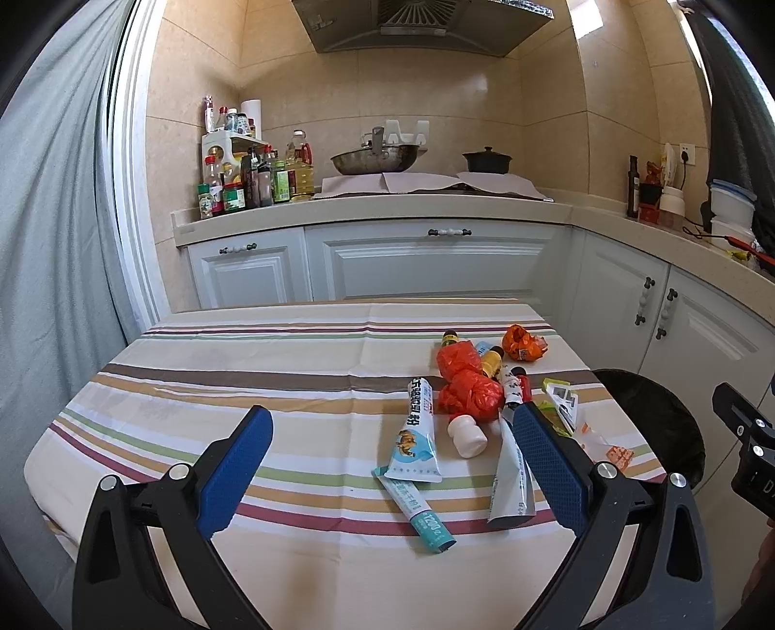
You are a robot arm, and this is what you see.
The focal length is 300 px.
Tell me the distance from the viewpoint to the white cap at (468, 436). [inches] ~8.9 inches
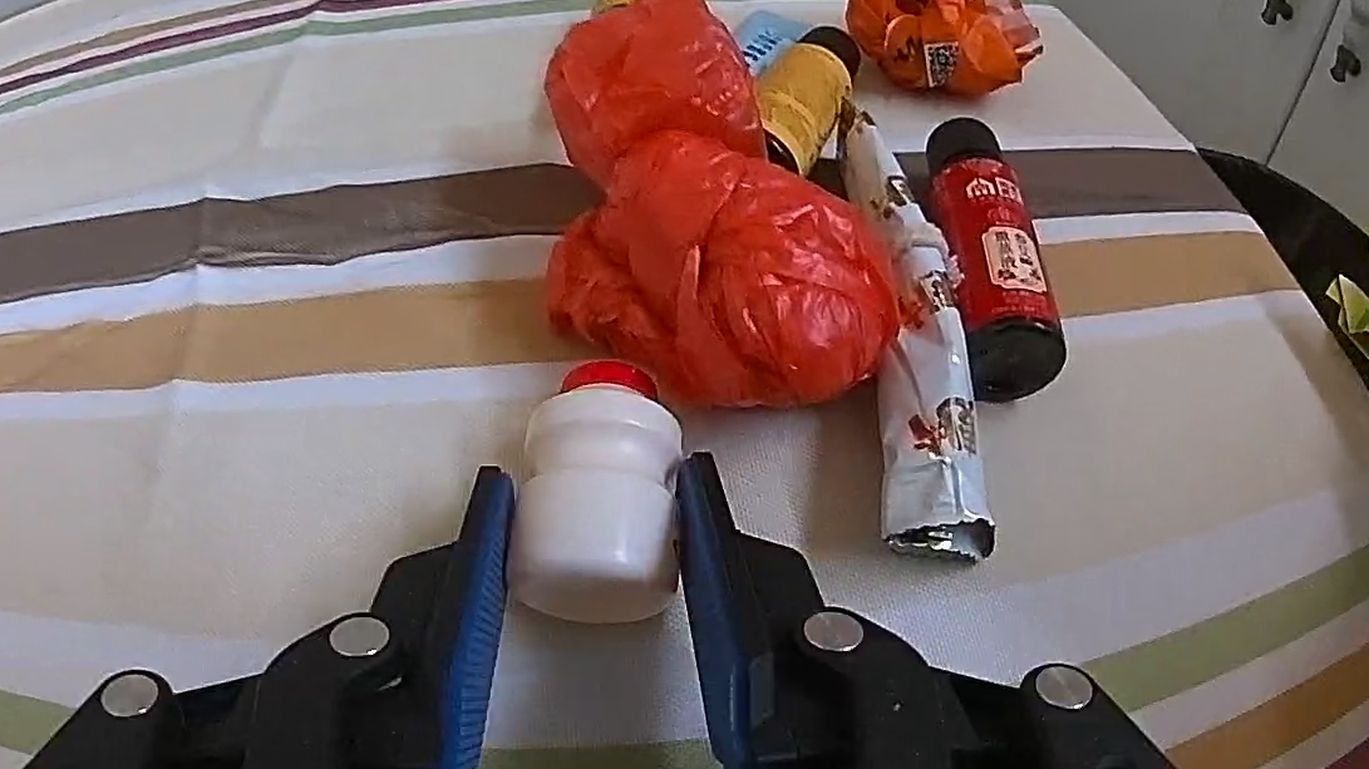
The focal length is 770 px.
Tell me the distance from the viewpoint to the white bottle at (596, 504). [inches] ~4.2 inches
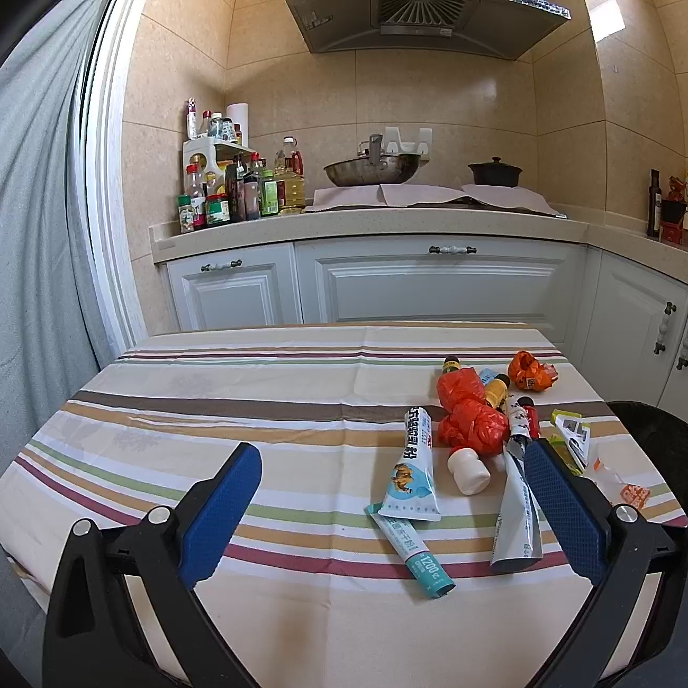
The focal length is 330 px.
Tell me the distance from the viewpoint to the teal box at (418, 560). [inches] ~6.8 inches
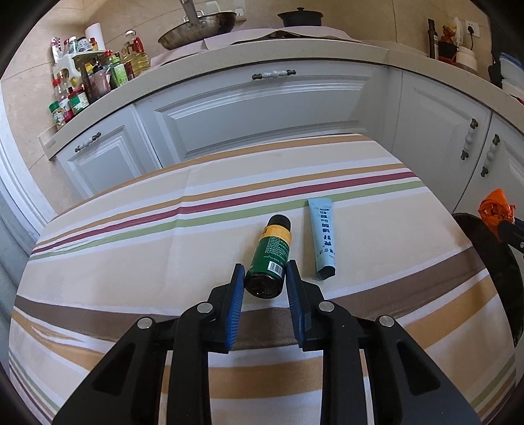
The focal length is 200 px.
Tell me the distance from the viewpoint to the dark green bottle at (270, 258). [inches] ~4.7 inches
